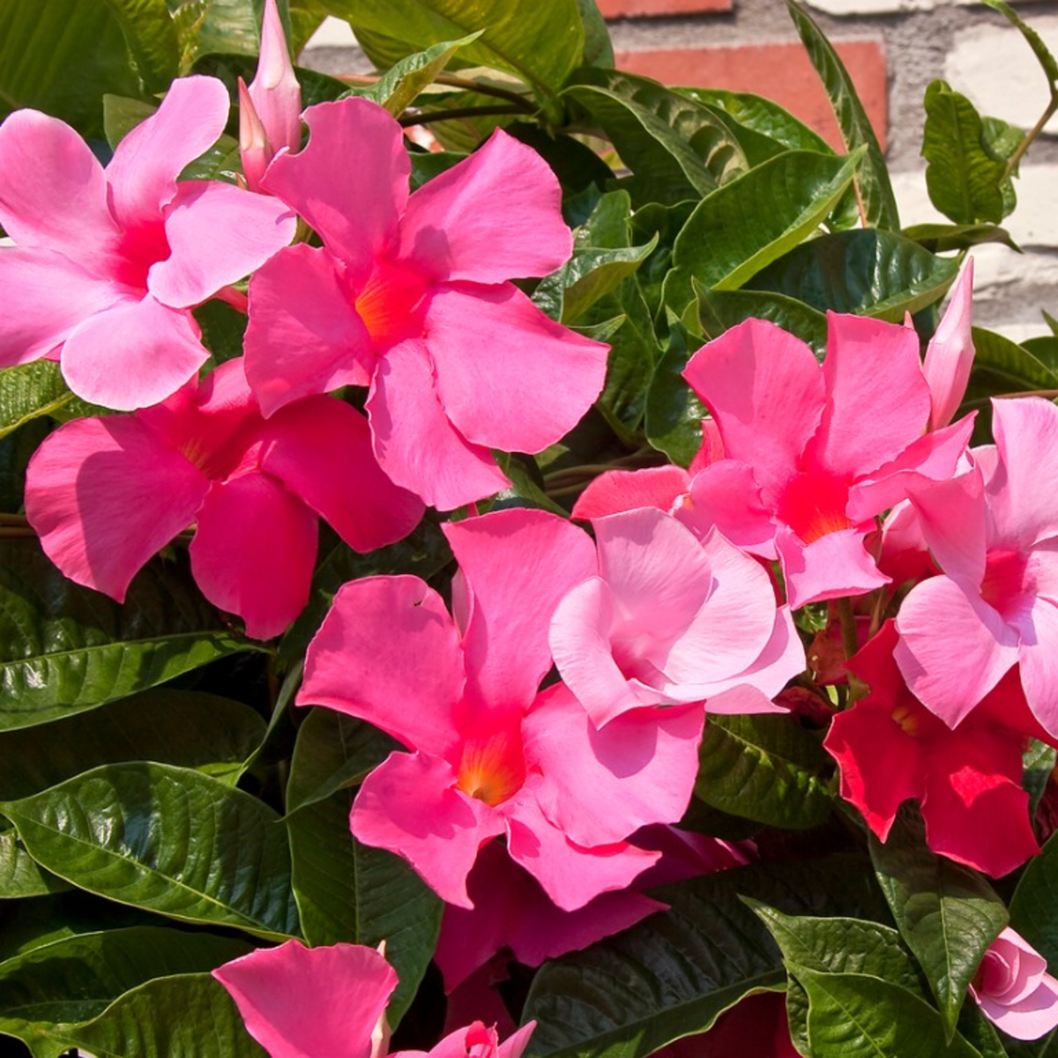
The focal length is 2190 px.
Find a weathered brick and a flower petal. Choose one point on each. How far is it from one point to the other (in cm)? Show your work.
Weathered brick: at (775, 77), depth ≈ 104.4 cm
Flower petal: at (508, 367), depth ≈ 50.5 cm
Difference in the image plane ≈ 19.5 cm
Depth difference = 104.4 − 50.5 = 53.9 cm
Straight-line distance = √(difference in the image plane² + depth difference²) = √(19.5² + 53.9²) = 57.3 cm
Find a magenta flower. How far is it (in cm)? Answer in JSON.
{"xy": [420, 302], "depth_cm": 51.4}
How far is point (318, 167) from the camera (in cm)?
49.1
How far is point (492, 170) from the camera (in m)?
0.517
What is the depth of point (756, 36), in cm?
105.1
